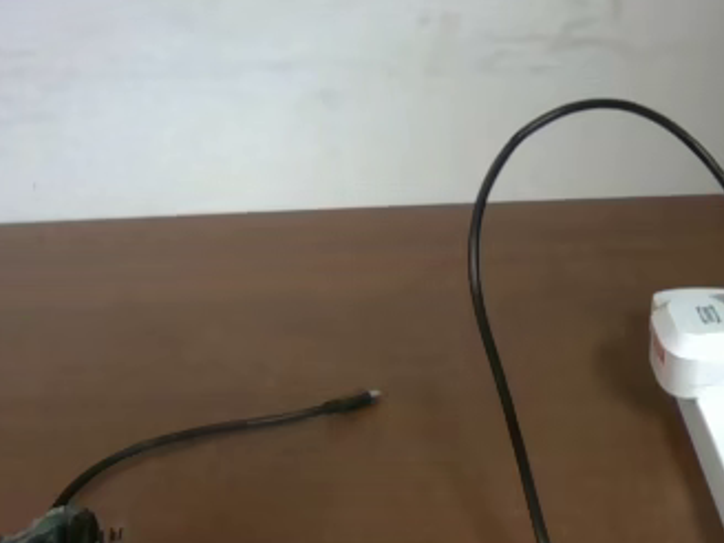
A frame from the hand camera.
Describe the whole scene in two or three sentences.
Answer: A brown surface sits in front of a pale, slightly marked wall. A black cable lies on the left with its tip pointing right, and another black cable arcs up on the right. A white object with a rounded end is partly visible at the right edge.
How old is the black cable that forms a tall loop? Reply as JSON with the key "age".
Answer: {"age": "cannot tell from the photo"}
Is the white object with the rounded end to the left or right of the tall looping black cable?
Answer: It is to the right of the looping black cable.
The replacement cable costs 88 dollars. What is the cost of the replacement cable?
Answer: The replacement cable costs 88 dollars.
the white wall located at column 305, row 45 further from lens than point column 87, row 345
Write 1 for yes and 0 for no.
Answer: 1
